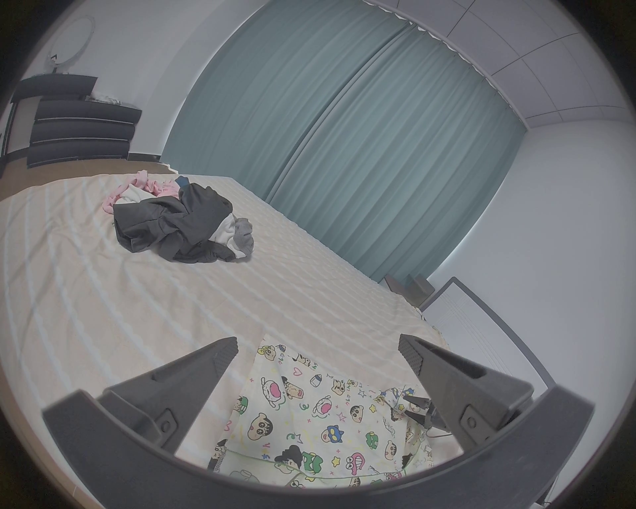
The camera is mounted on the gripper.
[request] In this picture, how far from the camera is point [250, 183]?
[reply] About 150.0 centimetres from the camera.
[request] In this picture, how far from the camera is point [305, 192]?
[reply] About 146.7 centimetres from the camera.
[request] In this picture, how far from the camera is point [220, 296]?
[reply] About 39.0 centimetres from the camera.
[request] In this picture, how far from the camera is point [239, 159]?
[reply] About 143.3 centimetres from the camera.
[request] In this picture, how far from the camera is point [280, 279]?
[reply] About 61.1 centimetres from the camera.
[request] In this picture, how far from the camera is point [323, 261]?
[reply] About 100.5 centimetres from the camera.
